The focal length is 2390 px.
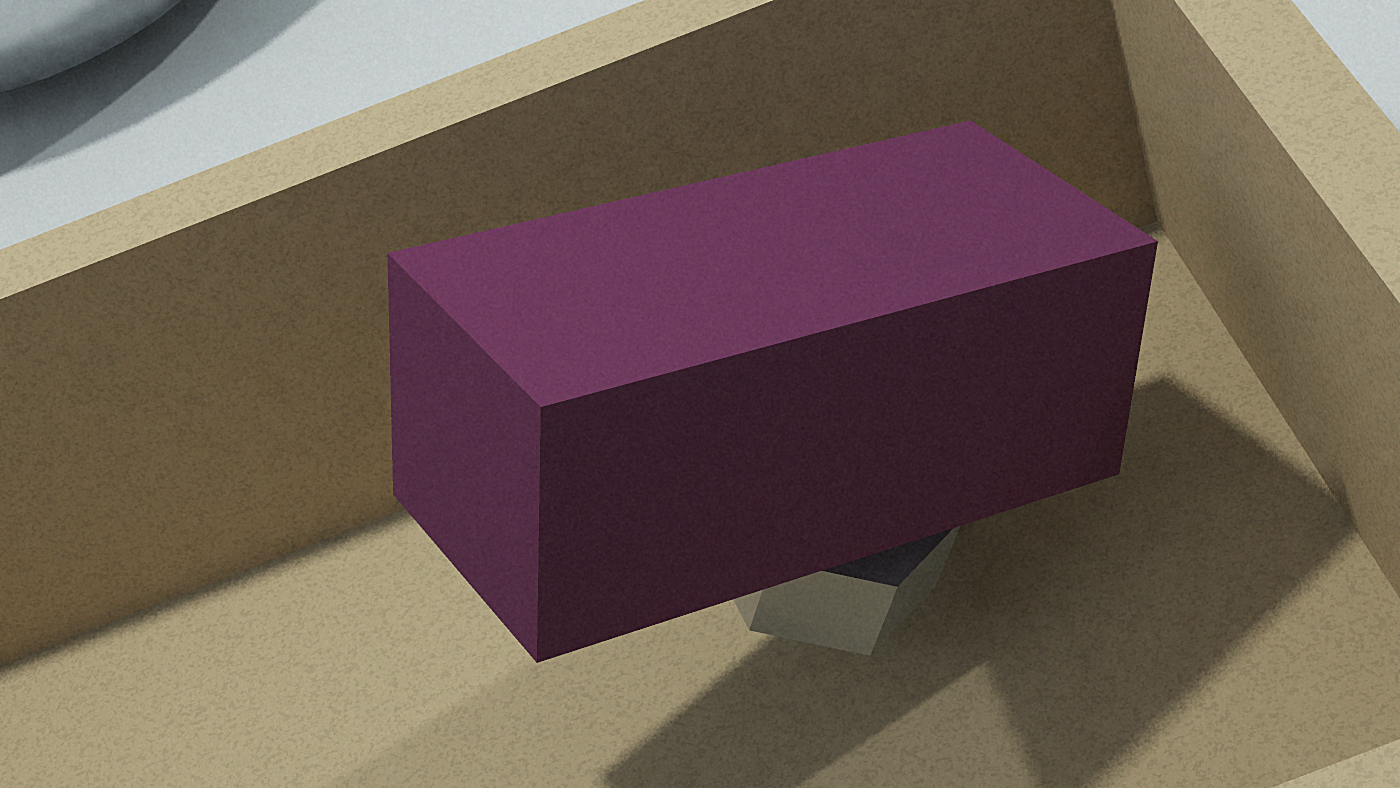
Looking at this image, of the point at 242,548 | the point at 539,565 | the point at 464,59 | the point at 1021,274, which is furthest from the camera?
the point at 464,59

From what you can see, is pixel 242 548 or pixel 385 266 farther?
pixel 242 548

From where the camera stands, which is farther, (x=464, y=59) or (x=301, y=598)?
(x=464, y=59)

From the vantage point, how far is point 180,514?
1.365 feet

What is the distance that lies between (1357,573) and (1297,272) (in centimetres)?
5.0

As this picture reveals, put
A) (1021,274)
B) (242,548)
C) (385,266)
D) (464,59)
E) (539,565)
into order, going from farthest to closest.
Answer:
(464,59) > (242,548) > (385,266) > (1021,274) > (539,565)

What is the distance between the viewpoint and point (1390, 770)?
0.24 m

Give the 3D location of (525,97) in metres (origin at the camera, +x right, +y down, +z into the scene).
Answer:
(-0.028, -0.047, 0.379)

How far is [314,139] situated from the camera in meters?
0.39

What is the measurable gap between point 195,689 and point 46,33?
189 millimetres

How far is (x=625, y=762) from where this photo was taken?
1.214 feet

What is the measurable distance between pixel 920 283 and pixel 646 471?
47 mm

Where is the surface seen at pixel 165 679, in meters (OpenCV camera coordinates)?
(-0.092, 0.049, 0.413)

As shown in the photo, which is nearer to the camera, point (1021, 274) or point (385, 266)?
point (1021, 274)

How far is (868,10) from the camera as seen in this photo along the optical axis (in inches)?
15.06

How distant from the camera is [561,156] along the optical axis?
387mm

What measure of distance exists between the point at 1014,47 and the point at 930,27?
1.6cm

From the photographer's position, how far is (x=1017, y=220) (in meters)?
0.34

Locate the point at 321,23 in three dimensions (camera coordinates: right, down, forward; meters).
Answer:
(-0.089, -0.087, 0.562)

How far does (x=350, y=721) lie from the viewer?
1.291 ft

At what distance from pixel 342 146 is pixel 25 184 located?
192mm

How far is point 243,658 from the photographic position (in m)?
0.41

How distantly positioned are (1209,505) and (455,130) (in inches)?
5.22
